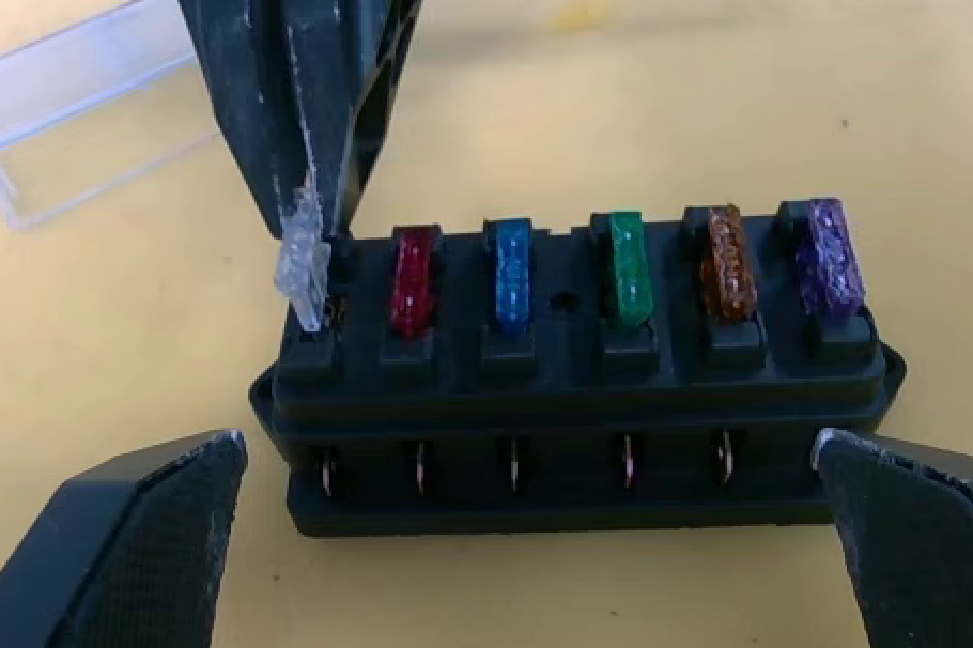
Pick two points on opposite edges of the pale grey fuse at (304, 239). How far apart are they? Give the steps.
Physical size ≈ 1.9 cm
Edge pixels: (297, 315), (310, 188)
Size in pixels = √((310 - 297)² + (315 - 188)²) = 128 px
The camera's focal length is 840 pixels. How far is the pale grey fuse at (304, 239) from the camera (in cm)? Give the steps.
Distance = focal length · physical size / size in pixels = 840 · 1.9 / 128 = 12.5 cm
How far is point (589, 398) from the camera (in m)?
0.129
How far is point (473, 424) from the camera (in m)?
0.133
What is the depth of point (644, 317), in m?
0.128
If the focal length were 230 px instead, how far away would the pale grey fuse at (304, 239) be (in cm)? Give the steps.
Distance = focal length · physical size / size in pixels = 230 · 1.9 / 128 = 3.4 cm
